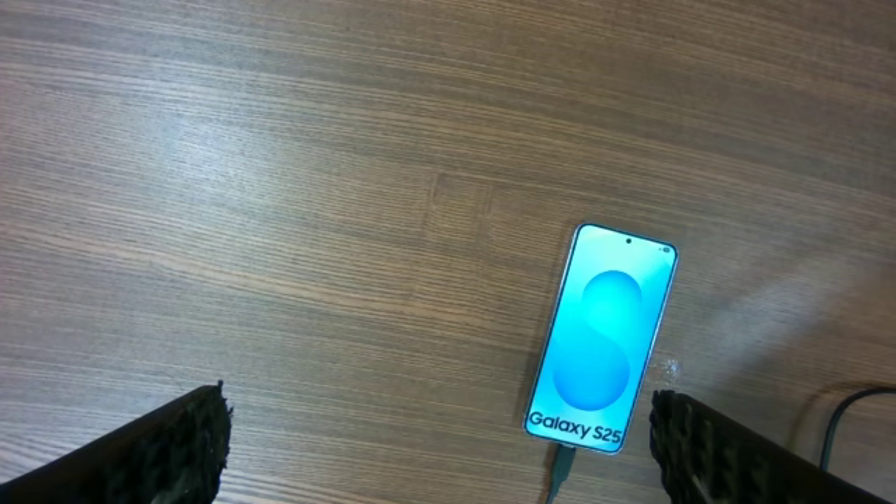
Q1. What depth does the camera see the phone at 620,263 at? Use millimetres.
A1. The camera is 296 mm from the phone at 620,263.

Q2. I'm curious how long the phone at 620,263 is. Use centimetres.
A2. Approximately 14.6 cm.

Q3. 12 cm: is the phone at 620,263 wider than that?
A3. nope

